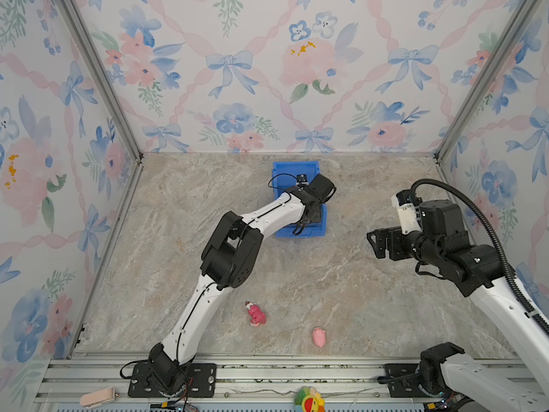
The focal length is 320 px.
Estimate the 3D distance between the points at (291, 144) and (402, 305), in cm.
67.1
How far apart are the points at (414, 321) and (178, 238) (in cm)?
72.0
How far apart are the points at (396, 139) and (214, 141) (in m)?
0.70
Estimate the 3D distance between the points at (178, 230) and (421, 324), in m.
0.76
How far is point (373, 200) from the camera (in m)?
1.09
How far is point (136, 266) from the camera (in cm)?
94.1
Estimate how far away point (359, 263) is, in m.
0.95
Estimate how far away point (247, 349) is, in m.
0.80
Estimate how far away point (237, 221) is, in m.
0.63
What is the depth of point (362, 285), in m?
0.91
